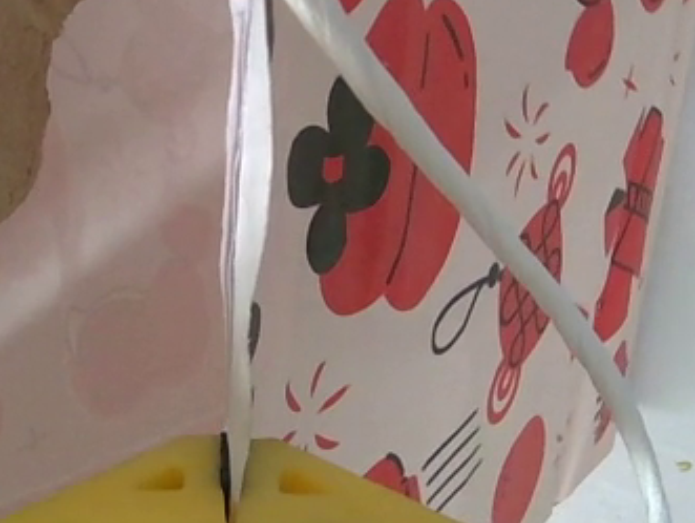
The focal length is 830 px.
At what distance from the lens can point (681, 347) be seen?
0.340 meters

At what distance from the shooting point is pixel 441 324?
160 millimetres

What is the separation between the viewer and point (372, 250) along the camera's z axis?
0.429ft

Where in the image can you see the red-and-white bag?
(477, 99)

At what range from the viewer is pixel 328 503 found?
0.078 m

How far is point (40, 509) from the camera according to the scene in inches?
2.83
